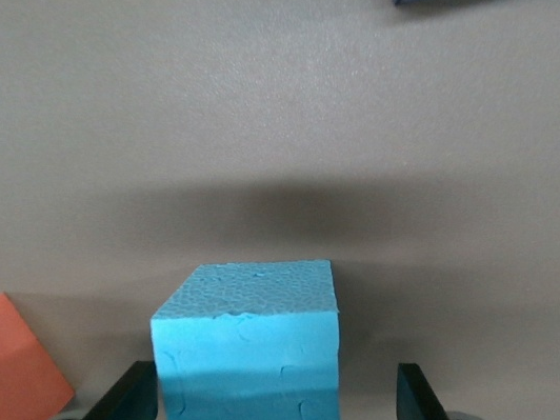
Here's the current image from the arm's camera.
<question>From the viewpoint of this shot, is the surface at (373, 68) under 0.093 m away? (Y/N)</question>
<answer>N</answer>
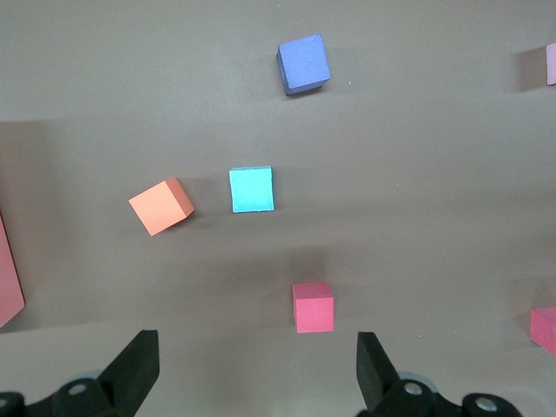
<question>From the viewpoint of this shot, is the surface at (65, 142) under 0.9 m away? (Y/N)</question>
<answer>Y</answer>
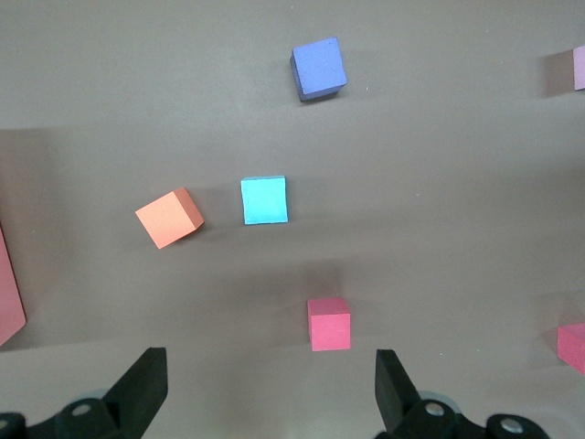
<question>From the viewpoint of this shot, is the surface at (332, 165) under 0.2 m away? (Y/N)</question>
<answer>N</answer>
